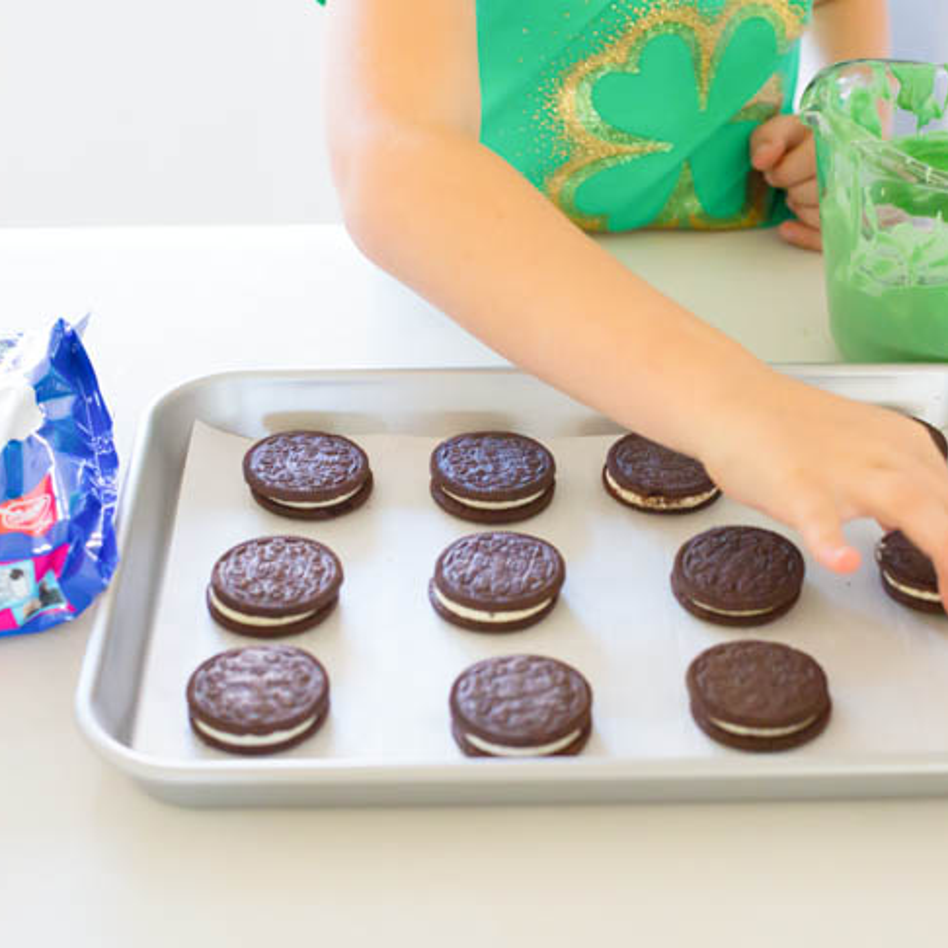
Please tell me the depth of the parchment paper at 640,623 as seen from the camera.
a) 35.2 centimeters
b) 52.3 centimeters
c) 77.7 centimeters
c
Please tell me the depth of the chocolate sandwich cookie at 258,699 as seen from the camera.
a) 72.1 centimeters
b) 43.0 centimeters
a
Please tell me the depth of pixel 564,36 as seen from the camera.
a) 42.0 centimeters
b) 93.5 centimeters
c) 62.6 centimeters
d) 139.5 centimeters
b
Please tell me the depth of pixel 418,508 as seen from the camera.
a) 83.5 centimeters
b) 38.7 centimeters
a
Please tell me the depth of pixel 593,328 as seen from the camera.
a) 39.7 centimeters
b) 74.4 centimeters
b
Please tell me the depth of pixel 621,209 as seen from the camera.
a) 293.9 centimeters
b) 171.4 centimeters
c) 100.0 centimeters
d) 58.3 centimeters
c
